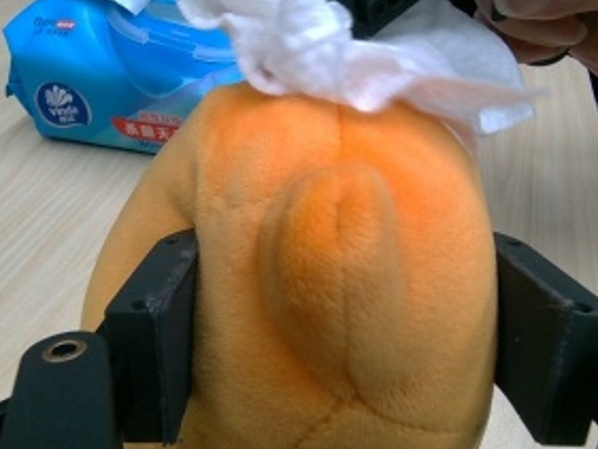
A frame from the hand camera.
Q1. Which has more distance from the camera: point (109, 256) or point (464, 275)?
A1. Point (109, 256).

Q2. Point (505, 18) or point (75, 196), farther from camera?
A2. Point (75, 196).

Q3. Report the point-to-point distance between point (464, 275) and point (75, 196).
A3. About 23.6 centimeters.

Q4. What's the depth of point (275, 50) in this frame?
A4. About 9.1 centimeters.

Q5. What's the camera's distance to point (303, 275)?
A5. About 7.3 centimeters.

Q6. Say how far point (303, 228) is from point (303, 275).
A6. About 0.7 centimeters.

